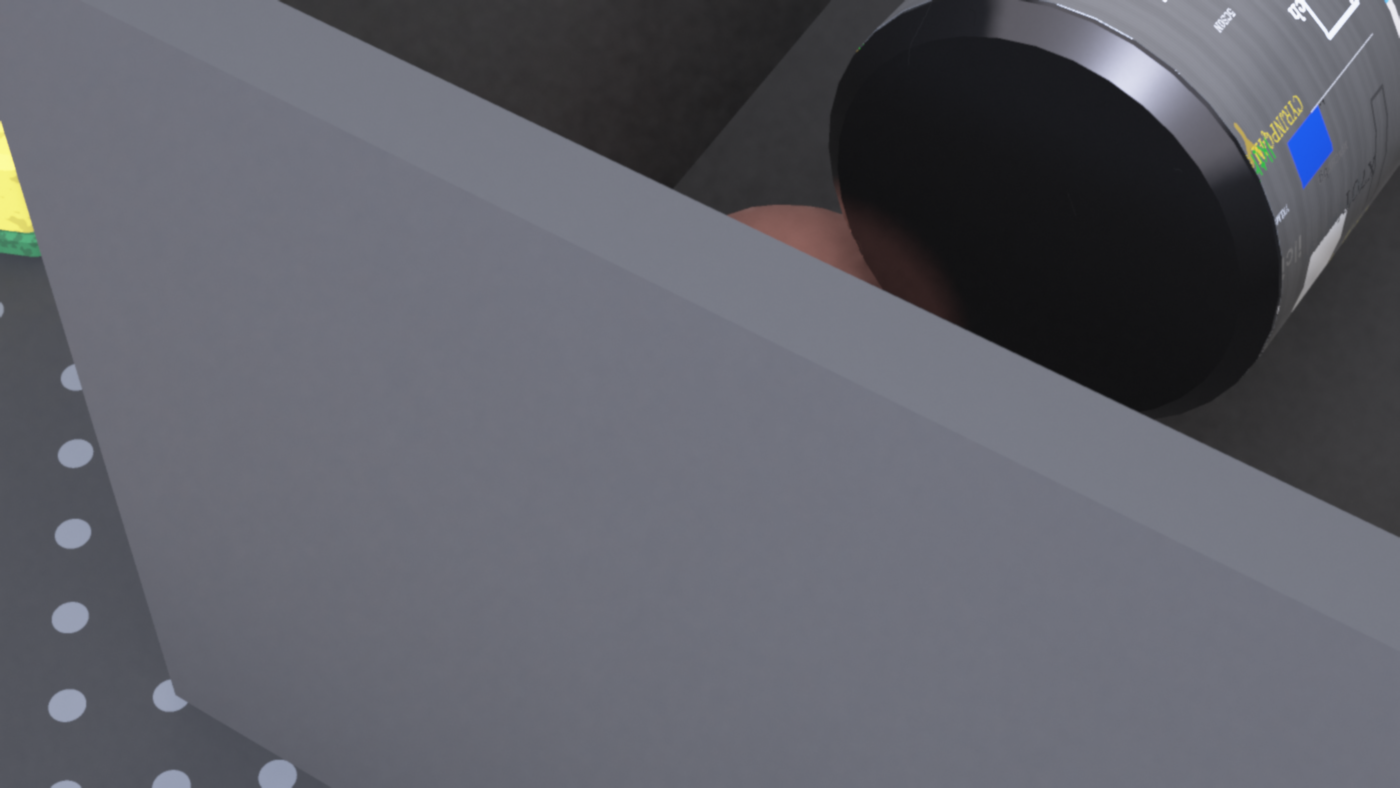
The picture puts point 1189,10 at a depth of 0.357 m.
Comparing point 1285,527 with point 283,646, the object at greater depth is point 283,646.
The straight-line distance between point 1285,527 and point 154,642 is 0.241 m.
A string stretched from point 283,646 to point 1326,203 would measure 0.166 m.
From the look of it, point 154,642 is 0.432 m from the camera.
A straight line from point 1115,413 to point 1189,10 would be 0.123 m long.
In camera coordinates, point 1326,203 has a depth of 0.369 m.
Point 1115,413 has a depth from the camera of 0.251 m.
